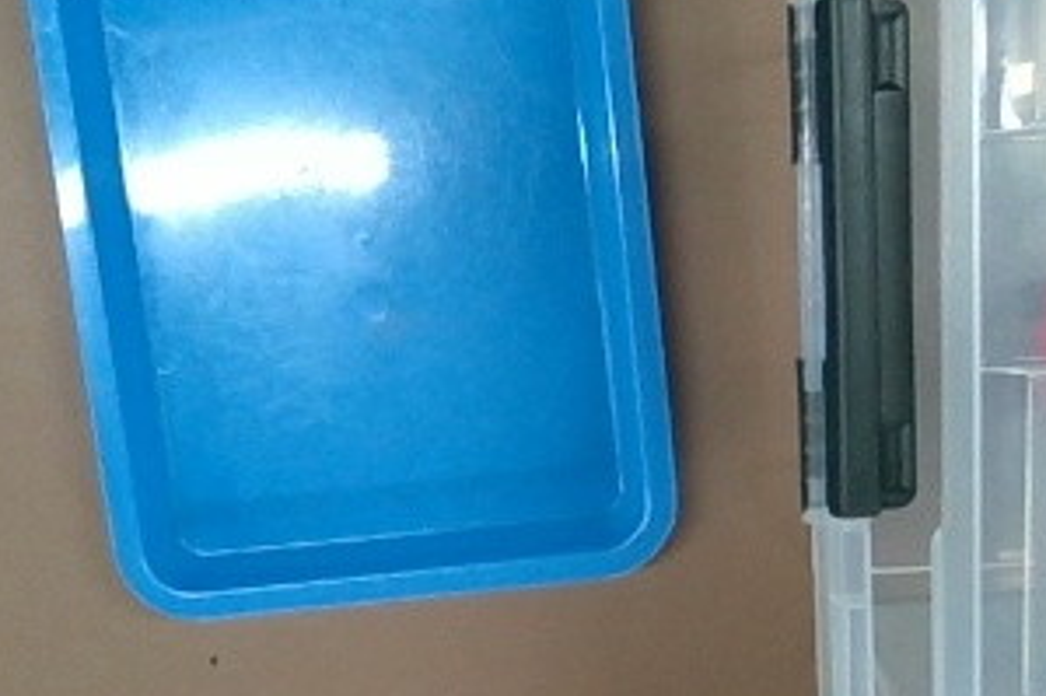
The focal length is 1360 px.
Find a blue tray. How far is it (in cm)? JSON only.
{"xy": [358, 229], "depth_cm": 63.4}
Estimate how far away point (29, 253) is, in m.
0.64
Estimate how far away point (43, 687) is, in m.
0.67
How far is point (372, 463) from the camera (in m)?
0.65
